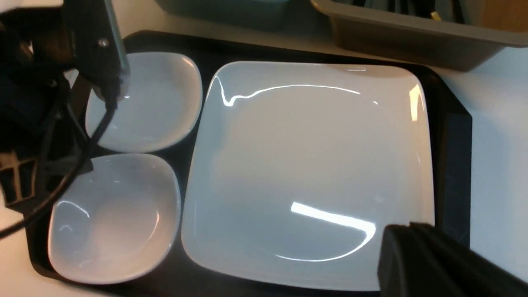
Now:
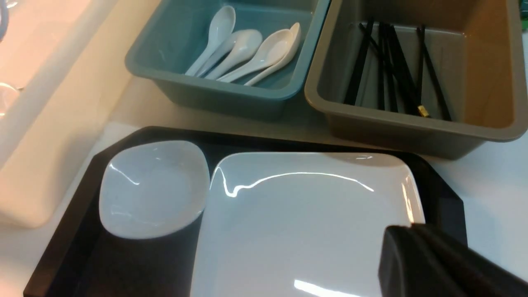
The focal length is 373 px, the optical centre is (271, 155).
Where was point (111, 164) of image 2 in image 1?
hidden
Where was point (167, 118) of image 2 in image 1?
[159, 23]
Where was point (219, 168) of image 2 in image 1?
[217, 77]
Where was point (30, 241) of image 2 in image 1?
hidden
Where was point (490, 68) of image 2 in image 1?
out of view
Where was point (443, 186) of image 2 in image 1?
[453, 99]
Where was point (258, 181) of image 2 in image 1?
[257, 92]
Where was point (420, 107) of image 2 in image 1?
[433, 13]
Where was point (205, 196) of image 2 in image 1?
[200, 108]
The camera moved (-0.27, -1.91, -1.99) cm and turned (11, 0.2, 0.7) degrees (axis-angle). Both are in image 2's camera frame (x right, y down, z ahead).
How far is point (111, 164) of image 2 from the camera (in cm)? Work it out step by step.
Same point in image 1: hidden, so can't triangulate
Estimated depth ≈ 45.0 cm
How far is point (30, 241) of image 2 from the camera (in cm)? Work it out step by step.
Same point in image 1: hidden, so can't triangulate
Estimated depth ≈ 44.3 cm
